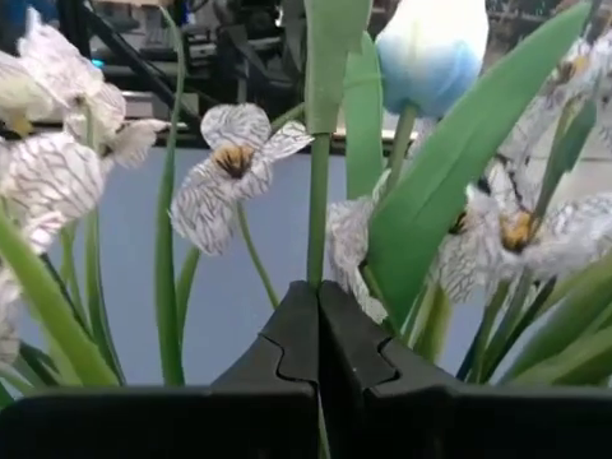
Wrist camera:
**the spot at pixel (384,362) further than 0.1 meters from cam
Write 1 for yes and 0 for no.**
0

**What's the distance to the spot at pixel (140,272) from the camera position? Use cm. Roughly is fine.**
47 centimeters

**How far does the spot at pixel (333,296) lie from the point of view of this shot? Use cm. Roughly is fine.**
9 centimeters

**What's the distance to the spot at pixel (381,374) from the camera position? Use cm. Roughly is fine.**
6 centimeters

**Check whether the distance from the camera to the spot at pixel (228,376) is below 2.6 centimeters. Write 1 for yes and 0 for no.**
0

